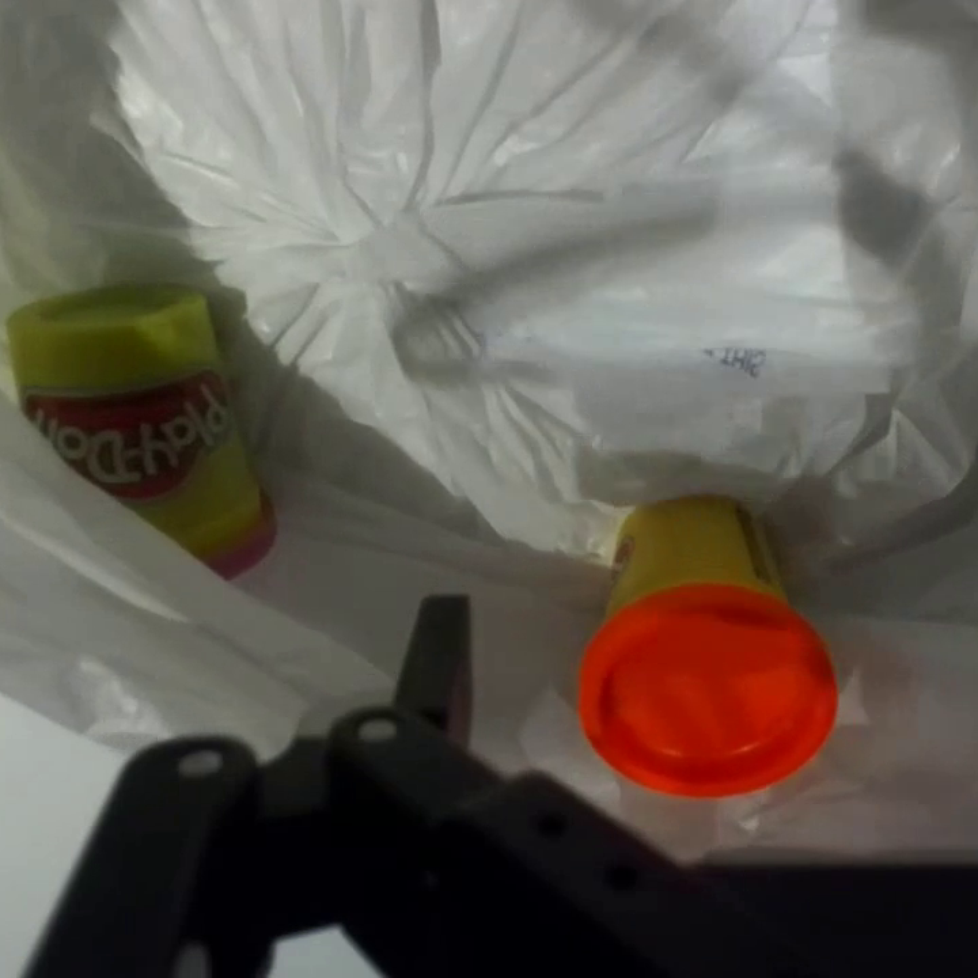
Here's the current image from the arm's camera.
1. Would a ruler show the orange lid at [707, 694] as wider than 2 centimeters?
Yes
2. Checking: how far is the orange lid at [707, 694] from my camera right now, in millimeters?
199 millimeters
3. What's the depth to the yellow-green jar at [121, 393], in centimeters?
18.9 centimeters
